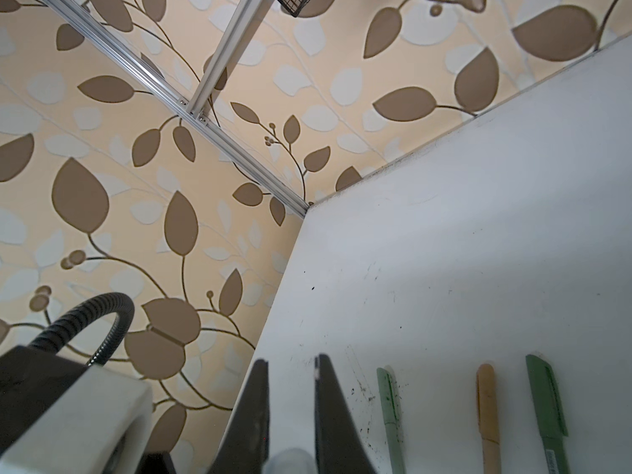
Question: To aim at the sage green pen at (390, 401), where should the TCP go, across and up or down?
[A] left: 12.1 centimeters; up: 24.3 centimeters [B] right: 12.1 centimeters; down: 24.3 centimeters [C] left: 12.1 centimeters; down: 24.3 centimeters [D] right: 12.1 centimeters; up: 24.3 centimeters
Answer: [B] right: 12.1 centimeters; down: 24.3 centimeters

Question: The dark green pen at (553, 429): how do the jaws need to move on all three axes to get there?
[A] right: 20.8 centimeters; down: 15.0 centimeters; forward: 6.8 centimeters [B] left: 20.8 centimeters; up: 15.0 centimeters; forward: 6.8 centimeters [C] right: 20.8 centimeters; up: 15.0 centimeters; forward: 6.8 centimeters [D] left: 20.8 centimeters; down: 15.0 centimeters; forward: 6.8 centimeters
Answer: [A] right: 20.8 centimeters; down: 15.0 centimeters; forward: 6.8 centimeters

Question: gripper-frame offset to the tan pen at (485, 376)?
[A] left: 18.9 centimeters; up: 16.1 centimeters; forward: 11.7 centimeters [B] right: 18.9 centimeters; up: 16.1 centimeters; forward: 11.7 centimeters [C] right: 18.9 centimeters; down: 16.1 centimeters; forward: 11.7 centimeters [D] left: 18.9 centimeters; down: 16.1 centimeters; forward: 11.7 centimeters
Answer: [C] right: 18.9 centimeters; down: 16.1 centimeters; forward: 11.7 centimeters

